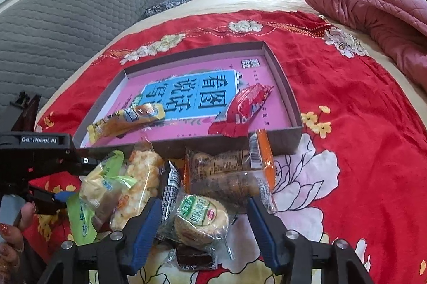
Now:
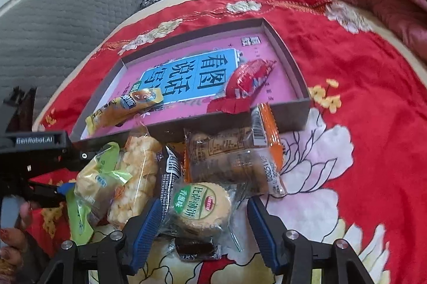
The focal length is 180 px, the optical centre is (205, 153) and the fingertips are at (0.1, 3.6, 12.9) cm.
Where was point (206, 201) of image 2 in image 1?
[208, 212]
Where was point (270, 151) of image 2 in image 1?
[264, 173]
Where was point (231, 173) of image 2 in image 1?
[229, 191]
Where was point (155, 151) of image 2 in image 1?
[158, 166]
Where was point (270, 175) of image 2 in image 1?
[263, 194]
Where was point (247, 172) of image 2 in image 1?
[243, 191]
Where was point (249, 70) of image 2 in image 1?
[249, 96]
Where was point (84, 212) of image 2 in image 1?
[88, 215]
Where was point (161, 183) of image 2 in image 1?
[162, 194]
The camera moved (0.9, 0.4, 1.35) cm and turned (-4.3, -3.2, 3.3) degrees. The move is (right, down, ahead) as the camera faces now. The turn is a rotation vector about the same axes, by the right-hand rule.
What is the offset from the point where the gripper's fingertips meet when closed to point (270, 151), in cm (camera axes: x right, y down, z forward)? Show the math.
Match in image 1: (264, 173)
Lens distortion: small
Without the rotation = (264, 173) rotated by (4.3, 3.2, -3.3) degrees = (276, 156)
Parallax in x = 276 - 270 = 6 px, too small to triangulate
Estimated depth ~ 11.7 cm
Right of the camera ~ 4.4 cm
Down from the camera ~ -0.2 cm
Offset = (right, down, depth) - fingertips = (4.4, -0.2, 11.7) - (0.1, 3.6, 12.9) = (4.3, -3.8, -1.2) cm
If I closed now, would that point be between the fingertips? no
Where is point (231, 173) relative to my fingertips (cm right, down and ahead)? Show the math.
Match in image 1: (229, 191)
Lens distortion: small
Without the rotation = (229, 191) rotated by (4.3, 3.2, -3.3) degrees = (241, 176)
Parallax in x = 241 - 231 = 10 px
Pixels from centre = 241 - 205 = 36 px
Depth = (focal length * move right - pixels from centre * move ahead) / parallax = (180 * 0.9 - 36 * 1.35) / 10 = (162 - 48.6) / 10 = 113.4 / 10 = 11.3 cm
Right of the camera = (x - centre x) * depth / focal length = (231 - 205) * 11.3 / 180 = 1.6 cm
Down from the camera = (y - centre y) * depth / focal length = (173 - 153) * 11.3 / 180 = 1.3 cm
Offset = (right, down, depth) - fingertips = (1.6, 1.3, 11.3) - (0.1, 3.6, 12.9) = (1.5, -2.3, -1.6) cm
If I closed now, would that point be between the fingertips? no
